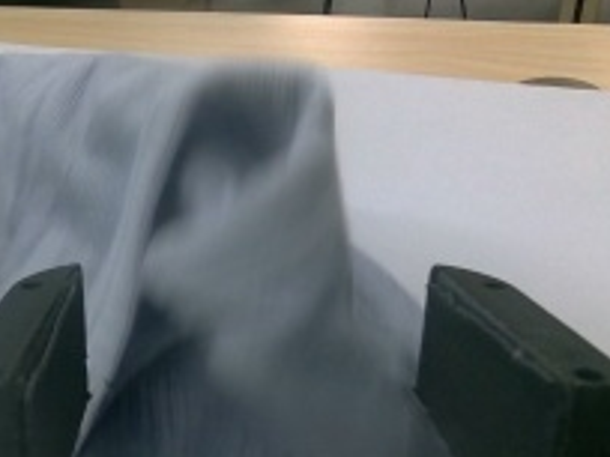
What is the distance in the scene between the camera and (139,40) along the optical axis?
0.474 meters

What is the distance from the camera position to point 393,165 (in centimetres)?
29.7

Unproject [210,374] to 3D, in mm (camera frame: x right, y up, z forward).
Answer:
(-20, -31, 135)

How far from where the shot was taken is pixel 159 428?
5.52 inches

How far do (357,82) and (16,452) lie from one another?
0.311m

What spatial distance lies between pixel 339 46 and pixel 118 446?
33.8 centimetres

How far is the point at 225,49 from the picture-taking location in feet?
1.465

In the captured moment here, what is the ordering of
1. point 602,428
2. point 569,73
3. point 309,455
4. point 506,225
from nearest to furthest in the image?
1. point 602,428
2. point 309,455
3. point 506,225
4. point 569,73

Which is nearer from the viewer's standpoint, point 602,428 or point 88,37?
point 602,428

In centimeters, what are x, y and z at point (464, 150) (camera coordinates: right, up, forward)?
(6.7, 3.3, 29.8)

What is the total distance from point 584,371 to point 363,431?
67mm

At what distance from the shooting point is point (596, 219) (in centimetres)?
25.9

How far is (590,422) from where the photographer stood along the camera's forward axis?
0.073 meters

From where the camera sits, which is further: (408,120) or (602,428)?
(408,120)

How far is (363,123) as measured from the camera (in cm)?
32.3

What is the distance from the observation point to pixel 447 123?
31.5cm

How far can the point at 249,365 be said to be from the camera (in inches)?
5.22

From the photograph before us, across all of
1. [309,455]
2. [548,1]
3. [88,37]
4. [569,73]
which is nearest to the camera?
[309,455]

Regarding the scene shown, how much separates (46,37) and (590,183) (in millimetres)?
411

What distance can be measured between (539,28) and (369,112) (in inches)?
5.71

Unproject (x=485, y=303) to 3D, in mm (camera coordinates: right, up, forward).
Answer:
(24, -10, 92)

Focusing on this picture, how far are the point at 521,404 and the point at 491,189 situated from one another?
0.679 feet

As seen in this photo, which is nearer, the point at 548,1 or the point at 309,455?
the point at 309,455
